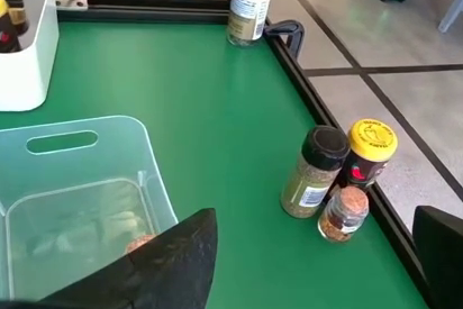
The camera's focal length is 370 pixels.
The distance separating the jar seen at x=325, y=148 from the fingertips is 24.1 centimetres.
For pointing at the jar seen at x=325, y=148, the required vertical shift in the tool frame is down.
